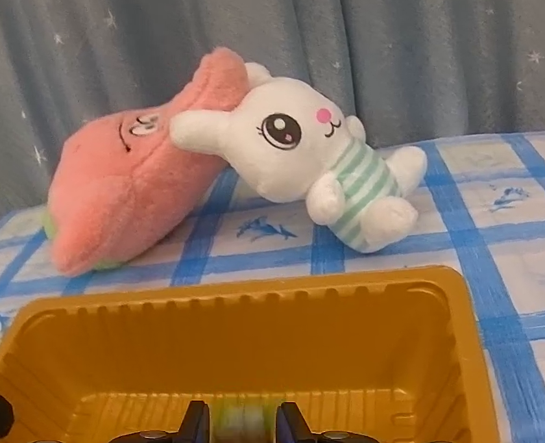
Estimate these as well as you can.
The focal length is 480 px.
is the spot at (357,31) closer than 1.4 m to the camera yep
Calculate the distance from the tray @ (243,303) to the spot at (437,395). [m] about 0.110 m
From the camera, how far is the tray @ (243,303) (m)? about 0.253 m
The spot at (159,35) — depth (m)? about 0.632 m
